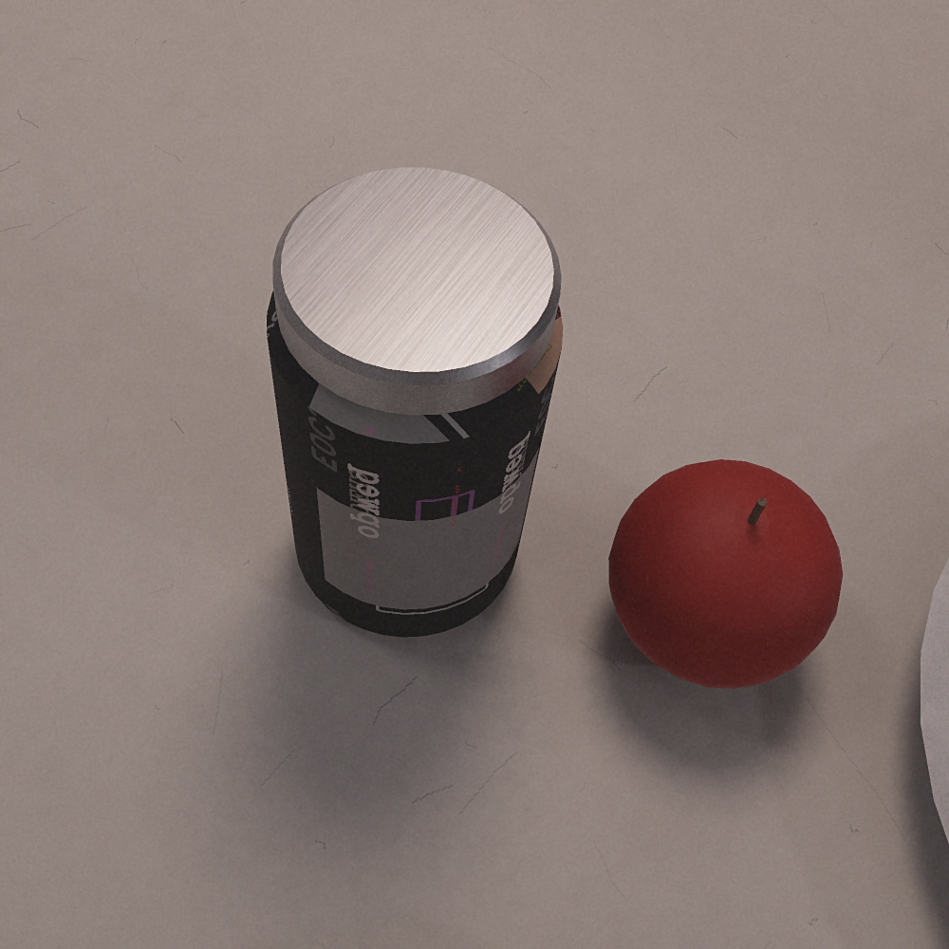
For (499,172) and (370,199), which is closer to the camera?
(370,199)

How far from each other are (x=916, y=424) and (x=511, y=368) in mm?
218

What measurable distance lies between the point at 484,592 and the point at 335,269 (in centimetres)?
12.1

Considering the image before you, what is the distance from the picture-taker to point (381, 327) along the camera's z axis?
0.244 metres

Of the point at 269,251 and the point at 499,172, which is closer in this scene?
the point at 269,251

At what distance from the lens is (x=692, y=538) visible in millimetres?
307

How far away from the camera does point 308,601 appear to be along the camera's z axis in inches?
13.89

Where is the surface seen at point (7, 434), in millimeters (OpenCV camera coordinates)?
(-155, -13, 377)

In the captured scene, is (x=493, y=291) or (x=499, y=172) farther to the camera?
(x=499, y=172)

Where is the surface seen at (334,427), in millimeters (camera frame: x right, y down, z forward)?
(-32, -11, 256)

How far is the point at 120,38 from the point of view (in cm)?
48.7

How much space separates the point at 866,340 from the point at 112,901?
12.55 inches

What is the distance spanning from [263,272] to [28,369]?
90 mm

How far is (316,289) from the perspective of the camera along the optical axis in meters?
0.249

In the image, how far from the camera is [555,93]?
1.600 ft

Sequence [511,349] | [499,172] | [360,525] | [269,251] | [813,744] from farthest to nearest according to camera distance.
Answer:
[499,172]
[269,251]
[813,744]
[360,525]
[511,349]

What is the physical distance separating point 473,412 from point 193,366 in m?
0.175

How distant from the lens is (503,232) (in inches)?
10.31

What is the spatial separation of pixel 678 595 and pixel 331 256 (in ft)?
0.426

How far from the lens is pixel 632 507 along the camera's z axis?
33.1 cm

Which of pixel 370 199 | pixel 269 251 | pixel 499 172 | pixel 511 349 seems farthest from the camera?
pixel 499 172

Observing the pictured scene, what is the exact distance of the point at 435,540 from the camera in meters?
0.293

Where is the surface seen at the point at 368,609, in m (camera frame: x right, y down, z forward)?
(-0.031, 0.039, 0.330)
